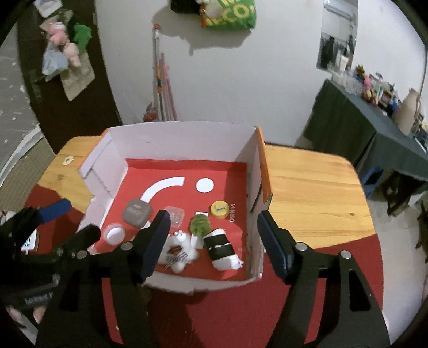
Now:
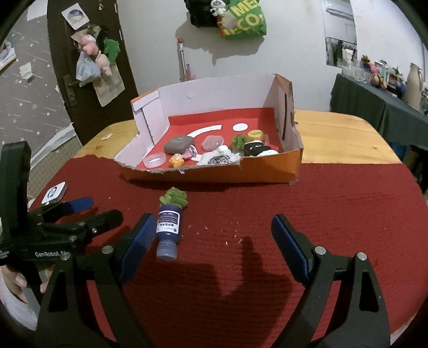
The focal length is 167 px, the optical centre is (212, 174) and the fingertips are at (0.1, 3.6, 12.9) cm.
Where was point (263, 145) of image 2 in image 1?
[224, 243]
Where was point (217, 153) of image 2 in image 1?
[175, 242]
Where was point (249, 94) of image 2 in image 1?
[220, 145]
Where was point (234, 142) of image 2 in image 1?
[193, 227]
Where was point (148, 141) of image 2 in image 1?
[105, 198]
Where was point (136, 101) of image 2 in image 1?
[86, 160]
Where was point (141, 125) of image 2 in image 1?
[95, 185]
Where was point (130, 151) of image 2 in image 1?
[87, 219]
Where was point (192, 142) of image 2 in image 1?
[150, 214]
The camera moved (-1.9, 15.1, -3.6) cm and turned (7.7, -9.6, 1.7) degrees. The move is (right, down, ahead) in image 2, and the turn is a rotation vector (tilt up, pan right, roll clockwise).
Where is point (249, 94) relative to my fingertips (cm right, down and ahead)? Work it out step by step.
Match in image 1: (220, 145)
Lens distortion: too large to triangulate
Depth by eye ≈ 29.7 cm
Right of the camera ≈ 7.3 cm
Down from the camera ≈ -15.9 cm
Offset = (right, down, depth) - fingertips = (7.3, -15.9, 29.7) - (0.1, 3.6, 12.9) = (7.2, -19.5, 16.8) cm
Would the fingertips close on that exact spot? no
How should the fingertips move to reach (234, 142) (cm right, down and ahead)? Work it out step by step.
Match in image 1: (193, 227)
Lens distortion: small
With the camera's turn undone = (193, 227) rotated by (-7.7, 9.6, -1.7) degrees = (223, 253)
Parallax in y = 253 - 142 = 111 px
Pixels from centre = 253 - 174 = 79 px
Depth = (focal length * move down - pixels from centre * move ahead) / parallax = (167 * 15.1 - 79 * (-3.6)) / 111 = (2521.7 - (-284.4)) / 111 = 2806.1 / 111 = 25.3 cm
Right of the camera ≈ 3.3 cm
Down from the camera ≈ -5.0 cm
Offset = (right, down, depth) - fingertips = (3.3, -5.0, 25.3) - (0.1, 3.6, 12.9) = (3.2, -8.6, 12.4) cm
Would the fingertips close on that exact spot? no
